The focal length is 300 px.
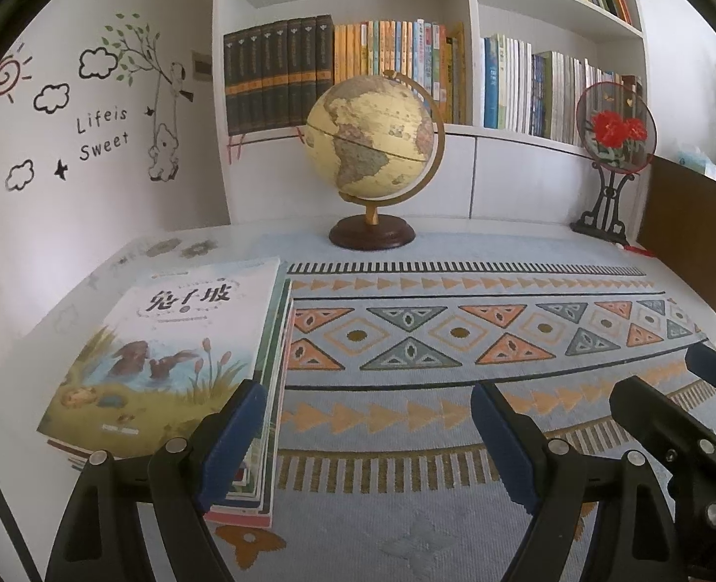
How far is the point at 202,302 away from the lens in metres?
0.235

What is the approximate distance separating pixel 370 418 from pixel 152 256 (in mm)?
541

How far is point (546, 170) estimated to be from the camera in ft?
1.705

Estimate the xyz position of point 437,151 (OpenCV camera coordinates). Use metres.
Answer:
(0.114, -0.204, 0.399)

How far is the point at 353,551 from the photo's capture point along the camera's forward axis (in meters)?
0.123

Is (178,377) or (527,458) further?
(178,377)

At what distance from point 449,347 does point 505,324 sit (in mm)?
77

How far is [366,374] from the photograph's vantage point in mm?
245

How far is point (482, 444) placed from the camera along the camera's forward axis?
17.9 cm

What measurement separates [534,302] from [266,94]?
22.71 inches

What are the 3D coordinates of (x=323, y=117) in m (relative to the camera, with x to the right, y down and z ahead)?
(-0.046, -0.228, 0.353)

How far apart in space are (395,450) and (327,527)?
7.0cm

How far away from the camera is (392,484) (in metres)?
0.161

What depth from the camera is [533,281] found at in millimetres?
364

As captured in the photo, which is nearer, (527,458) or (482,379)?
(527,458)

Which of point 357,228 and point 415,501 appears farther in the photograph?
point 357,228

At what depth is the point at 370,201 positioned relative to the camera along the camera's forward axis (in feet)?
1.553

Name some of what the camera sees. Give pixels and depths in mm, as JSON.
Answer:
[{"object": "globe", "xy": [374, 130], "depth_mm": 338}, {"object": "bookshelf", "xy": [467, 135], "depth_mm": 507}, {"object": "patterned cloth", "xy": [418, 540], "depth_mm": 127}]
